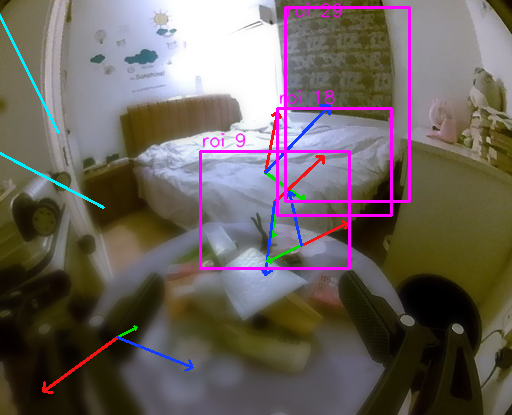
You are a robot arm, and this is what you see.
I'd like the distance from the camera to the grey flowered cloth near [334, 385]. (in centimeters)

18.7cm.

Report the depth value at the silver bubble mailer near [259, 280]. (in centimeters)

27.9cm.

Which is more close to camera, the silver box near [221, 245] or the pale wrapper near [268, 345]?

The pale wrapper.

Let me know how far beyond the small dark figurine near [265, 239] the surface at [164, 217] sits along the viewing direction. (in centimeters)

100.9cm.

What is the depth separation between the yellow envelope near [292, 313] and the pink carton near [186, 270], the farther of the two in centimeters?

6.8cm.

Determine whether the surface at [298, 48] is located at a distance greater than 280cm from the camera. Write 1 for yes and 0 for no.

0

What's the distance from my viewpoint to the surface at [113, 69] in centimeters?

158.7cm.

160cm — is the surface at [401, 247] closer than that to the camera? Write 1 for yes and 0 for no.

1

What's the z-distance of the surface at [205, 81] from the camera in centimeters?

242.7cm.

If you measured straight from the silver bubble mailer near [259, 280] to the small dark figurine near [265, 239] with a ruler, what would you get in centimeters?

16.7cm.

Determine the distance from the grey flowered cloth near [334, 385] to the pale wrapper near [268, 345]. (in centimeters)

10.7cm.

